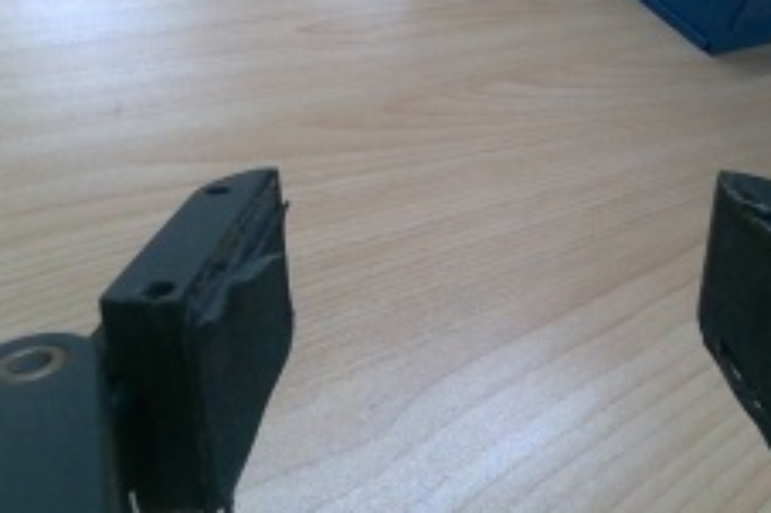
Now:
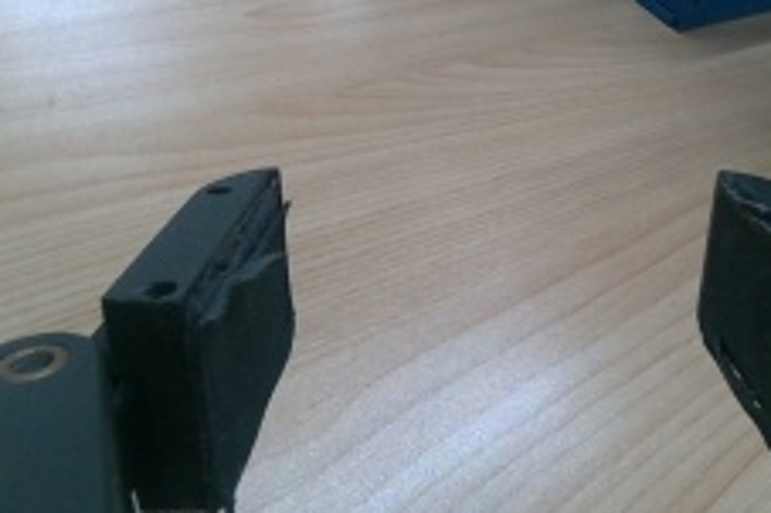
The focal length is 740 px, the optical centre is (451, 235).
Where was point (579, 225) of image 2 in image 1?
[620, 241]
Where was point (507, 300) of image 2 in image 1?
[554, 311]
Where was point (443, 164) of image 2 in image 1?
[489, 179]
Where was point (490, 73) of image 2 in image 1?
[532, 91]
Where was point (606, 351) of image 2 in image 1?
[649, 363]
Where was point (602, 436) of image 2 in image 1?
[648, 445]
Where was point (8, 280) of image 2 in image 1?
[83, 279]
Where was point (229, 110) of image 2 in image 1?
[285, 122]
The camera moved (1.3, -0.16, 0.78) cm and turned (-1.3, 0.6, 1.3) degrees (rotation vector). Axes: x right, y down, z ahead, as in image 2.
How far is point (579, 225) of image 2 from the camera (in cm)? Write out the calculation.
In image 1: (620, 241)
Lens distortion: small
Corrected for the turn = (620, 241) rotated by (1.3, -0.6, -1.3) degrees = (612, 220)
Parallax in x = 612 - 579 = 33 px
Pixels from centre = 612 - 451 = 161 px
Depth = (focal length * move right - pixels from centre * move ahead) / parallax = (740 * 1.3 - 161 * 0.78) / 33 = (962 - 125.58) / 33 = 836.42 / 33 = 25.3 cm
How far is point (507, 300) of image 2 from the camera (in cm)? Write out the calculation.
In image 1: (554, 311)
Lens distortion: small
Corrected for the turn = (554, 311) rotated by (1.3, -0.6, -1.3) degrees = (547, 292)
Parallax in x = 547 - 507 = 40 px
Pixels from centre = 547 - 451 = 96 px
Depth = (focal length * move right - pixels from centre * move ahead) / parallax = (740 * 1.3 - 96 * 0.78) / 40 = (962 - 74.88) / 40 = 887.12 / 40 = 22.2 cm
